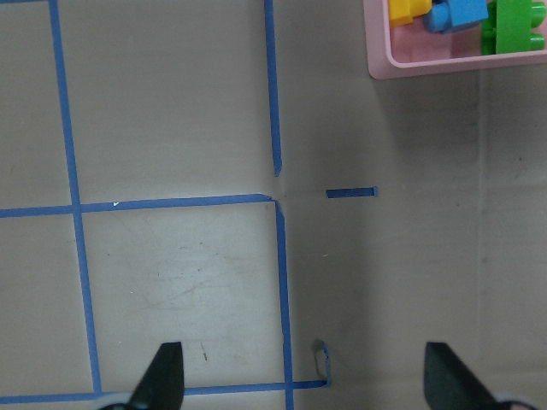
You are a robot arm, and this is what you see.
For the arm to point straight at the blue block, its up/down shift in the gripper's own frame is 22.7 cm up.
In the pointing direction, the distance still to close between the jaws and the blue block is 28.4 cm.
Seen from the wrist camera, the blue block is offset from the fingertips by 16.7 cm to the right.
